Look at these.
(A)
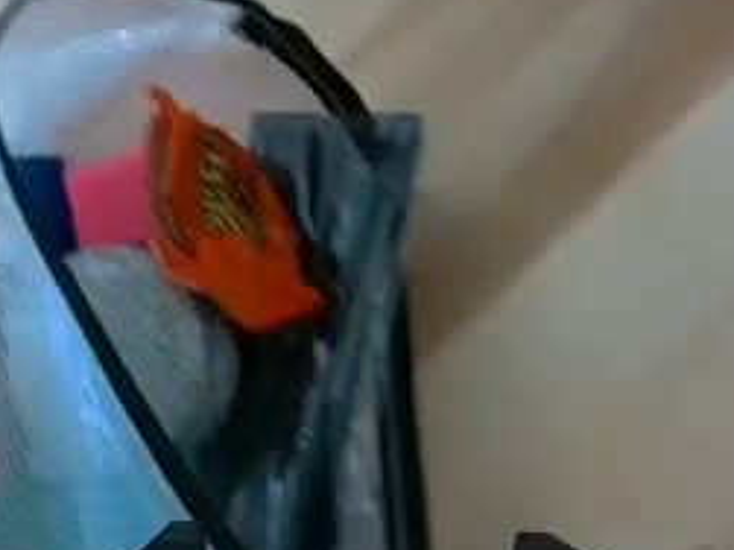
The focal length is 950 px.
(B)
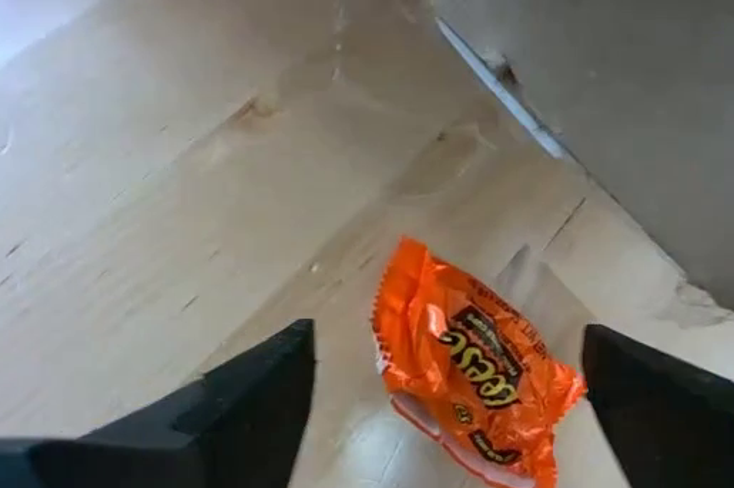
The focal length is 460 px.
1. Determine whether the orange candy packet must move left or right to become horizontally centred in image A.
right
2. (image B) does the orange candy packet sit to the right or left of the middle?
right
